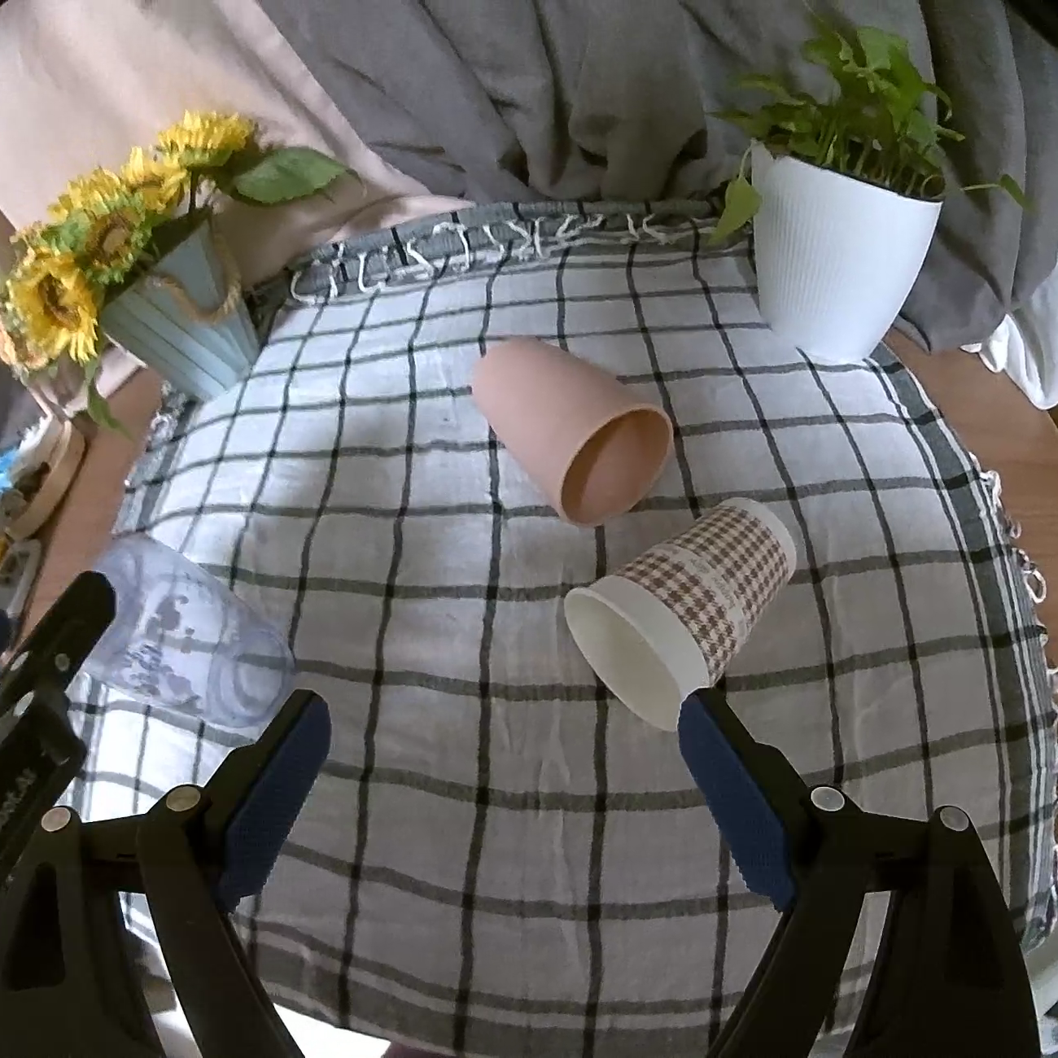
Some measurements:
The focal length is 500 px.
**Suppose someone exchanges the positions of the potted plant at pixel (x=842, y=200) and the pink cup at pixel (x=535, y=398); where would the potted plant sit relative to the pink cup at pixel (x=535, y=398) in the photo, right or left?
[A] left [B] right**
[A]

**If the gripper ignored the item closer to the image's top edge, which of the pink cup at pixel (x=535, y=398) or the potted plant would it pick?
[A] the pink cup [B] the potted plant**
[A]

**Would pulling the white plant pot at pixel (x=842, y=247) to the left bring it closer to the centre of the photo?
[A] no [B] yes**
[B]

**Suppose the potted plant and the white checked paper cup at pixel (x=661, y=626) swapped positions. From the camera's view, which side of the white checked paper cup at pixel (x=661, y=626) would the potted plant sit on, left or right?
[A] right [B] left**
[B]

